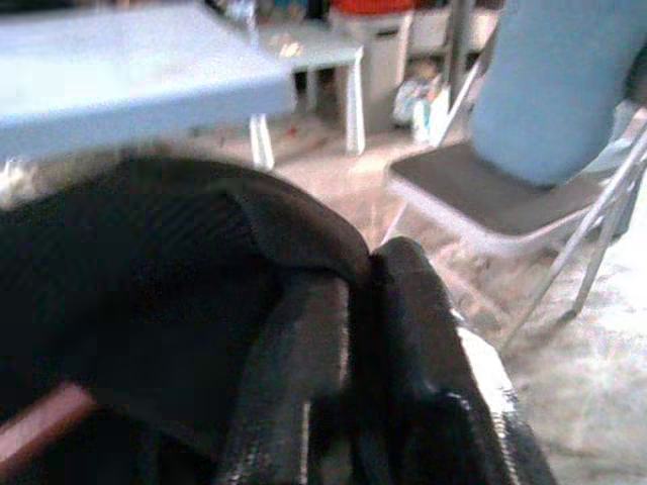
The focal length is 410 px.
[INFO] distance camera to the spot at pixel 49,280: 3.0 in
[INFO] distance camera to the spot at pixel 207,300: 3.1 in
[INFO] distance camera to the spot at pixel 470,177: 34.3 in
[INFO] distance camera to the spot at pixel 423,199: 32.9 in
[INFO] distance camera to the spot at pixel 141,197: 3.0 in
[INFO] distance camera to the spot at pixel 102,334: 3.2 in
